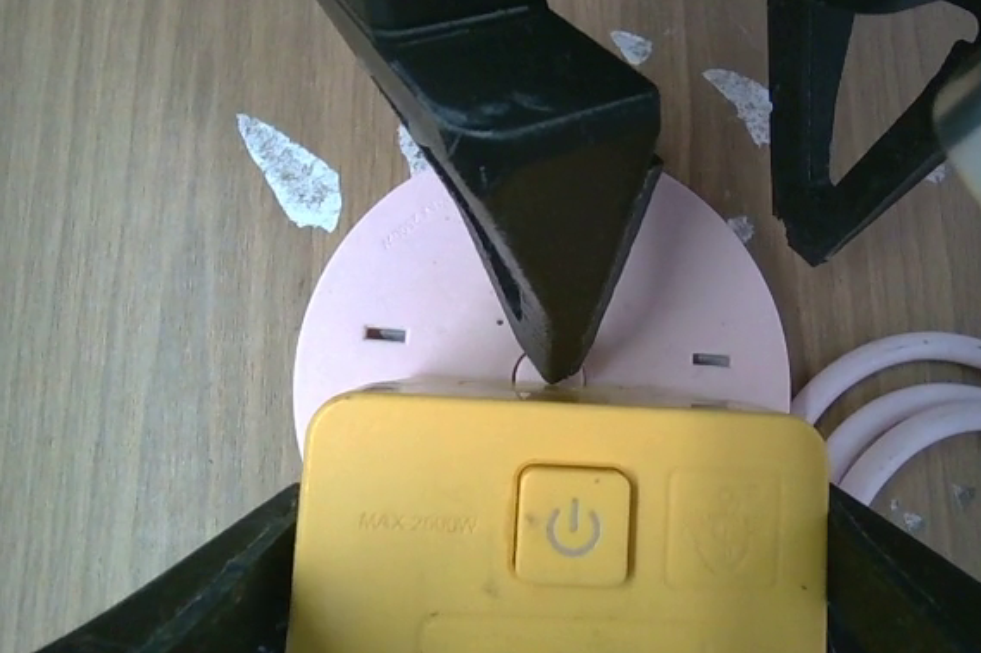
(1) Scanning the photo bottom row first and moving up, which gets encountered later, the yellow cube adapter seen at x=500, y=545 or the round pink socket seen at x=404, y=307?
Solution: the round pink socket
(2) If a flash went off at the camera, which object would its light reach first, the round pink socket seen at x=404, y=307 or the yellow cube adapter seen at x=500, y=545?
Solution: the yellow cube adapter
